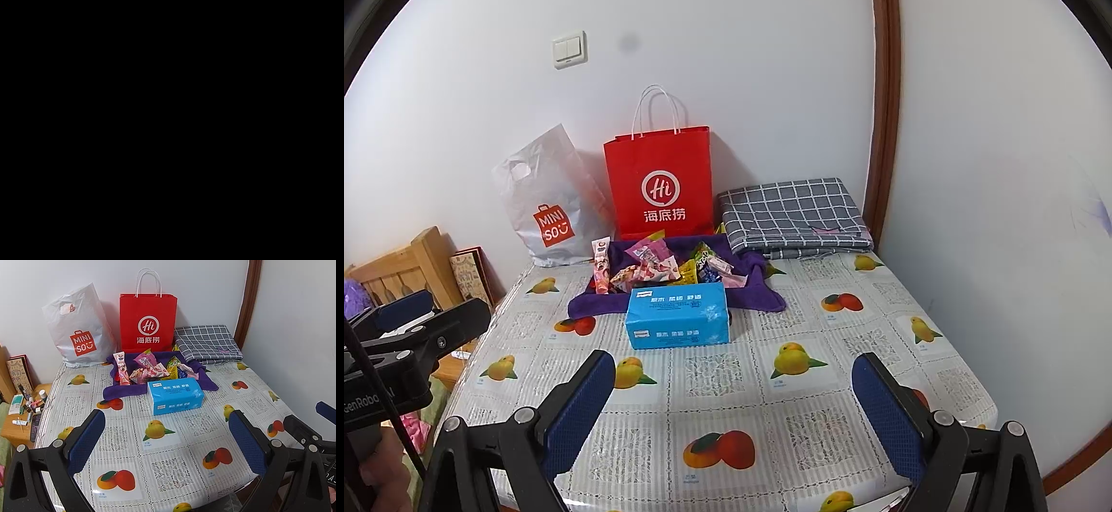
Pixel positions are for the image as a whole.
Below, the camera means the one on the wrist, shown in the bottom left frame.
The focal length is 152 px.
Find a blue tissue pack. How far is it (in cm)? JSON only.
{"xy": [175, 397], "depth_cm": 41.3}
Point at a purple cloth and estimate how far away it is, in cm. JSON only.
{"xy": [118, 391], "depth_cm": 45.7}
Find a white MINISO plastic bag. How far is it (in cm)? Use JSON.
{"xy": [80, 329], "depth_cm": 47.9}
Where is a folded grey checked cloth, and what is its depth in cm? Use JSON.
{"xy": [206, 342], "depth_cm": 74.4}
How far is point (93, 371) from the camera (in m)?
0.56
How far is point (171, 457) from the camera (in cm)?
31.6
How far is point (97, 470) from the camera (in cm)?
26.0
